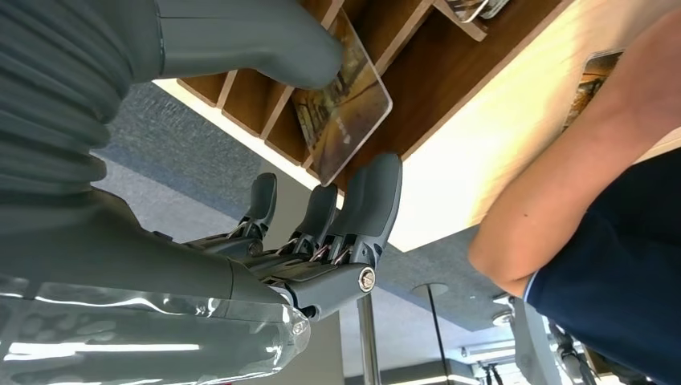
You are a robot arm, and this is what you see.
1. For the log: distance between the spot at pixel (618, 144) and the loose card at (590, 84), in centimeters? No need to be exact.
5 cm
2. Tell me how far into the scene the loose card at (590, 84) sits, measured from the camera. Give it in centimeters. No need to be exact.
28 cm
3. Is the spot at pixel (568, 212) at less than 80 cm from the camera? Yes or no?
yes
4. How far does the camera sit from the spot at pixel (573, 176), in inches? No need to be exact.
12 in
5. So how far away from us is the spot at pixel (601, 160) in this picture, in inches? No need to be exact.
11 in
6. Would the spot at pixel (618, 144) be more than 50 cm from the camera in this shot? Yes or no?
no
